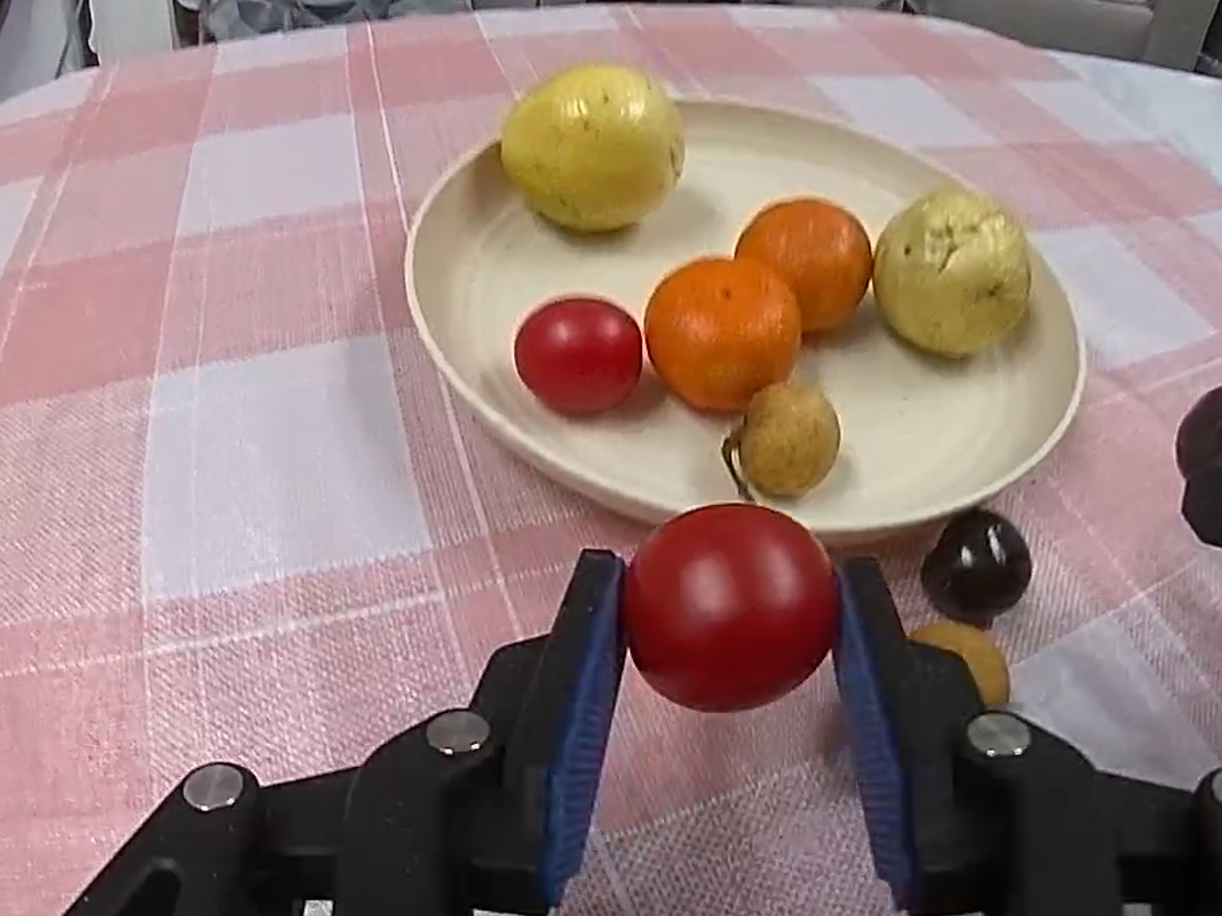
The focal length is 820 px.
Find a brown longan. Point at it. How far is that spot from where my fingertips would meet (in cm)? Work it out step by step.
Where the fingertips would meet: pixel (726, 578), depth ≈ 13.1 cm
Brown longan: pixel (789, 439), depth ≈ 17.9 cm
Ahead = object depth − fingertip depth = 17.9 − 13.1 = 4.8 cm
Right of the fingertips ≈ 1.4 cm
Down from the fingertips ≈ -1.8 cm
Straight-line distance = √(ahead² + right² + down²) = √(4.8² + 1.4² + (-1.8)²) = 5.3 cm
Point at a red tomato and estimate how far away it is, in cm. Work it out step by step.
Pixel: (731, 604)
Opposite edges: (623, 608), (839, 608)
Size in the image = 839 − 623 = 216 px
Actual size ≈ 3.1 cm
Distance = focal length × actual size ÷ size in the image = 820 × 3.1 ÷ 216 = 11.8 cm
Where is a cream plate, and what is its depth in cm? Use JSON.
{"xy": [508, 274], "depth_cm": 23.7}
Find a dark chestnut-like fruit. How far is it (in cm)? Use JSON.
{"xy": [972, 564], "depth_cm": 17.0}
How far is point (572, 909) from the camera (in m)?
0.12
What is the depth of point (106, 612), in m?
0.14
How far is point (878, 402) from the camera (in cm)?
22.6
